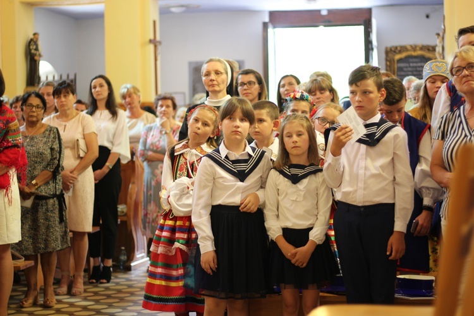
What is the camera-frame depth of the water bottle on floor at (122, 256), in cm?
576.2
